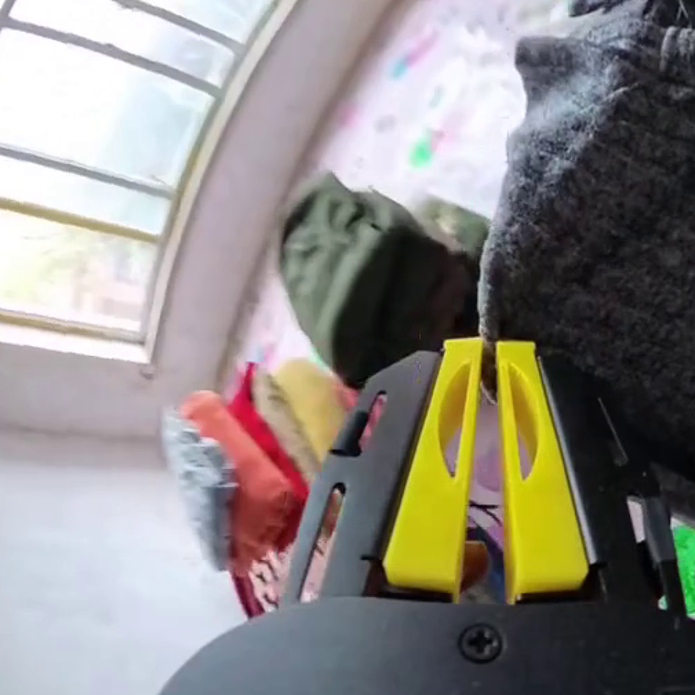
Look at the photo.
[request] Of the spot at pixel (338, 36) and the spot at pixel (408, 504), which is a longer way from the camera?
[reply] the spot at pixel (338, 36)
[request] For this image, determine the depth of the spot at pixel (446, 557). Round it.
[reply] roughly 6 cm
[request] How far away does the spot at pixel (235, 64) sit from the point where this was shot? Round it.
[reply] roughly 165 cm
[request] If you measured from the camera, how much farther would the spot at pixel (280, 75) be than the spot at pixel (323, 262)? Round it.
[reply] roughly 93 cm
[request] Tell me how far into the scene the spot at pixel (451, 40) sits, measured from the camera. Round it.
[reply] roughly 107 cm
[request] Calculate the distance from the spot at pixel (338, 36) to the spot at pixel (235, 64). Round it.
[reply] roughly 53 cm
